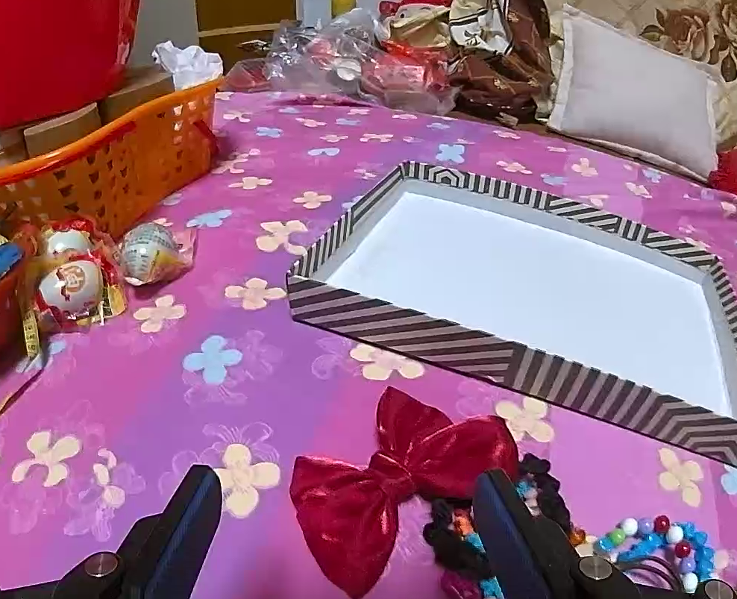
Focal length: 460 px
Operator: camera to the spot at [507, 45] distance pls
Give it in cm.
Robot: About 86.7 centimeters.
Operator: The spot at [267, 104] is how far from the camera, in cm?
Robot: About 73.0 centimeters.
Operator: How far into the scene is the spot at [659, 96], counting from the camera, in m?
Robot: About 0.794 meters.
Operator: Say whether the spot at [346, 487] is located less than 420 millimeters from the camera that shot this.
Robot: Yes.
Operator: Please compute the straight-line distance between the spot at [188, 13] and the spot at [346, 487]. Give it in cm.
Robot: About 149.3 centimeters.
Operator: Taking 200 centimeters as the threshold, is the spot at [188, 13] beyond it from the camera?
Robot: No.
